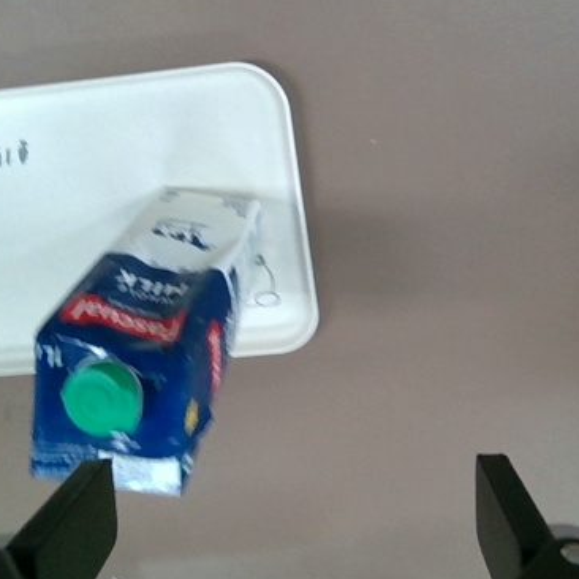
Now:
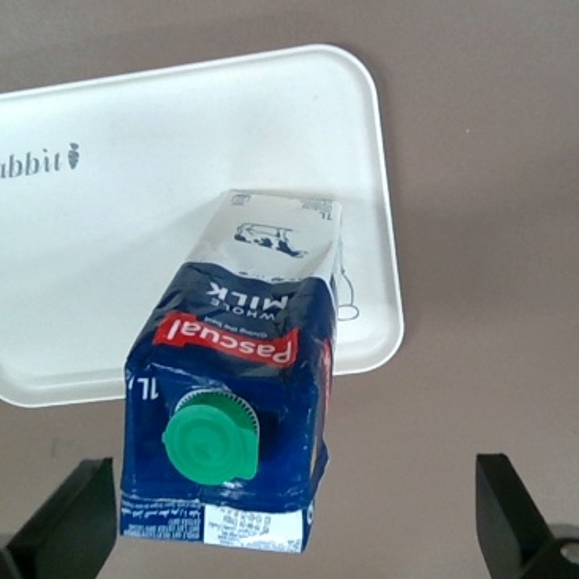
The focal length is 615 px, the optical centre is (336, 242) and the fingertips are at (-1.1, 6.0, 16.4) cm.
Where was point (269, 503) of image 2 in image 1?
[151, 454]
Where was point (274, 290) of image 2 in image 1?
[178, 278]
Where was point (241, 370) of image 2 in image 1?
[129, 344]
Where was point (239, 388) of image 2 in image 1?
[127, 358]
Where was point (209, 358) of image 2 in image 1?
[105, 334]
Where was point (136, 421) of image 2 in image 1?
[44, 384]
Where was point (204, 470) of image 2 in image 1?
[94, 424]
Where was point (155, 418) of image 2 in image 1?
[59, 382]
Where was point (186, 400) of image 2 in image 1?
[82, 368]
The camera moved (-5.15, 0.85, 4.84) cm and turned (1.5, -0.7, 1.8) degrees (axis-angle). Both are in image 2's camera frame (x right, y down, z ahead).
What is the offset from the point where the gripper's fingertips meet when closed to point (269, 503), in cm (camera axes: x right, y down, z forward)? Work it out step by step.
Match in image 1: (151, 454)
Lens distortion: small
With the camera's turn undone = (151, 454) rotated by (-1.5, 0.7, -1.8) degrees = (164, 477)
Disparity in x = 164 - 269 = -105 px
Pixels from centre = 164 - 336 = -172 px
Depth = (focal length * move right - pixels from centre * move ahead) / disparity = (615 * (-5.15) - (-172) * 4.84) / (-105) = (-3167.25 - (-832.48)) / (-105) = -2334.77 / (-105) = 22.2 cm
Right of the camera = (x - centre x) * depth / focal length = (269 - 336) * 22.2 / 615 = -2.4 cm
Down from the camera = (y - centre y) * depth / focal length = (503 - 242) * 22.2 / 615 = 9.4 cm
From the fingertips = (right, down, depth) - fingertips = (-2.4, 9.4, 22.2) - (-1.1, 6.0, 16.4) = (-1.3, 3.4, 5.8) cm
Would the fingertips close on that exact spot? no
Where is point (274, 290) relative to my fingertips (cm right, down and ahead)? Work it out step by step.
Match in image 1: (178, 278)
Lens distortion: small
With the camera's turn undone = (178, 278) rotated by (-1.5, 0.7, -1.8) degrees = (187, 299)
Disparity in x = 187 - 274 = -87 px
Pixels from centre = 187 - 336 = -149 px
Depth = (focal length * move right - pixels from centre * move ahead) / disparity = (615 * (-5.15) - (-149) * 4.84) / (-87) = (-3167.25 - (-721.16)) / (-87) = -2446.09 / (-87) = 28.1 cm
Right of the camera = (x - centre x) * depth / focal length = (274 - 336) * 28.1 / 615 = -2.8 cm
Down from the camera = (y - centre y) * depth / focal length = (290 - 242) * 28.1 / 615 = 2.2 cm
From the fingertips = (right, down, depth) - fingertips = (-2.8, 2.2, 28.1) - (-1.1, 6.0, 16.4) = (-1.7, -3.8, 11.7) cm
Would the fingertips close on that exact spot? no
